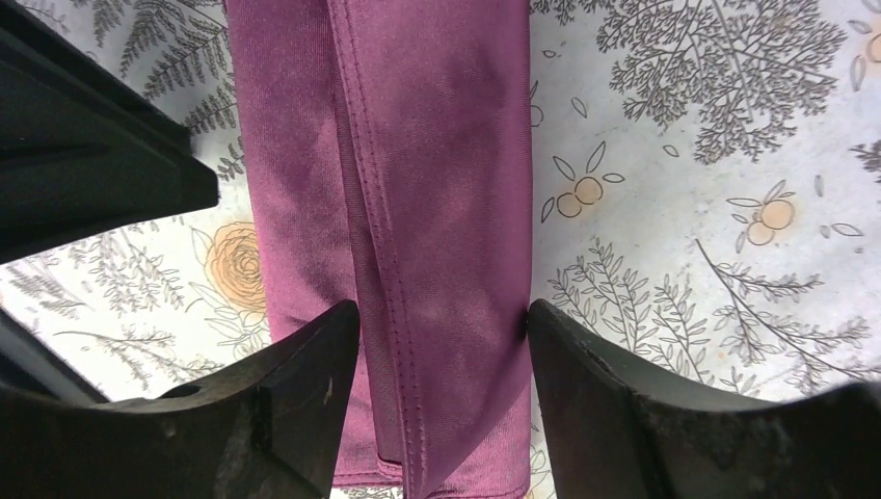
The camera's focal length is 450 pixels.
How far do I shift left or right to line up with the napkin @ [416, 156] in cm? Leave out the unit. Use signs: + is right.

-0.8

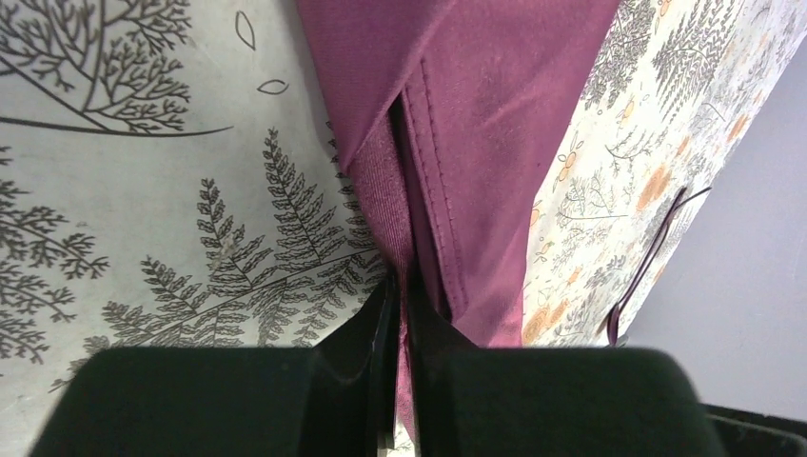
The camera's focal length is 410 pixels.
How far do I shift left or right to line up with the cloth @ [495, 115] in cm? Leave out the unit. Positive means right.

3.2

